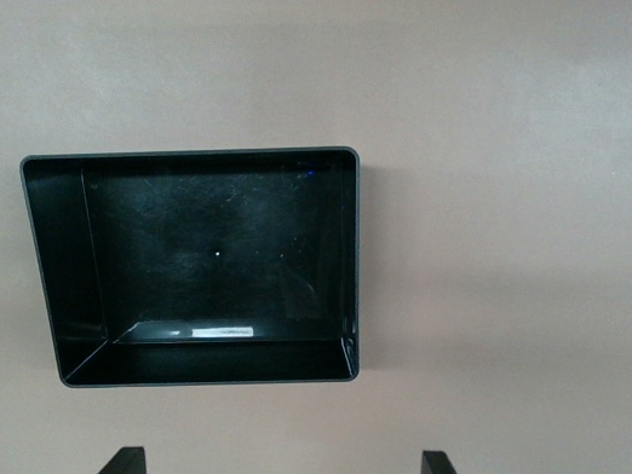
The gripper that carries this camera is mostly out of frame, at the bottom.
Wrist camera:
**How much do I need to move up or down, in my own frame, to center the gripper on the black open-top box @ [199, 266]? Answer in a sentence.**
Measured in the wrist cam image, the black open-top box @ [199, 266]'s vertical distance from the end effector's aim line is 1.7in up.

**Please estimate how far the black open-top box @ [199, 266] lies ahead of the gripper tips along its pointing axis. Answer in a sentence.**
Along the gripper's pointing direction, the black open-top box @ [199, 266] lies ahead of the fingertips by 16.4in.

**teleop check: sideways distance from claw to the black open-top box @ [199, 266]? Answer in a sentence.**
Seen from the wrist camera, the black open-top box @ [199, 266] is offset from the fingertips by 5.2in left.

